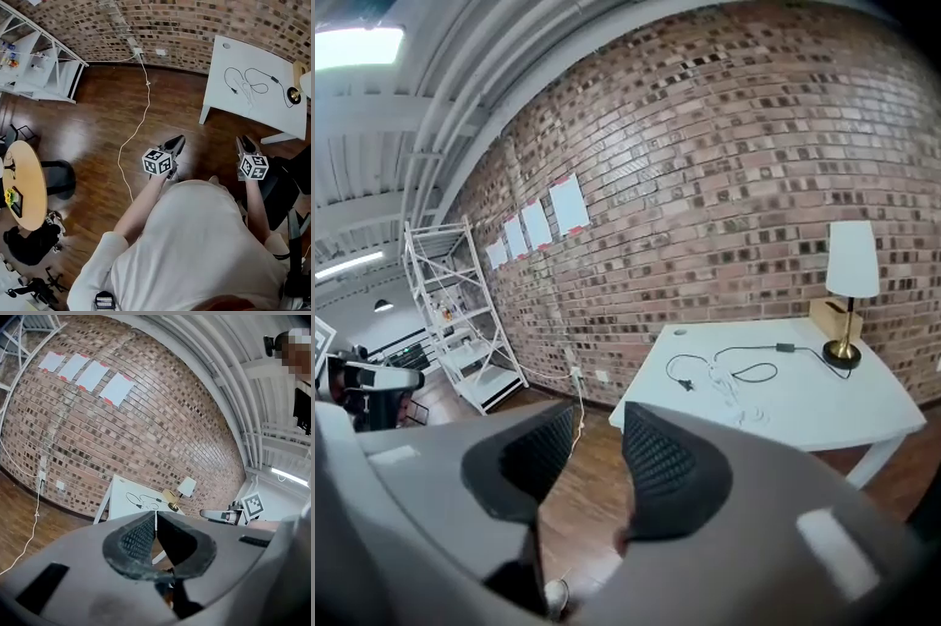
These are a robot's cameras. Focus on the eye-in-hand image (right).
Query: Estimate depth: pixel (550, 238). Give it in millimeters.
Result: Pixel (550, 238) sits about 1022 mm away.
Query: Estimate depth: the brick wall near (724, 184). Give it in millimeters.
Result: The brick wall near (724, 184) sits about 617 mm away.
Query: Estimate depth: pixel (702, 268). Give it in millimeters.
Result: Pixel (702, 268) sits about 774 mm away.
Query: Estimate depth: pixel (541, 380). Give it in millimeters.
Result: Pixel (541, 380) sits about 1676 mm away.
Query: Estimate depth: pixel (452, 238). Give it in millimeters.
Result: Pixel (452, 238) sits about 1322 mm away.
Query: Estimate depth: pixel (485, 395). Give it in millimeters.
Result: Pixel (485, 395) sits about 1478 mm away.
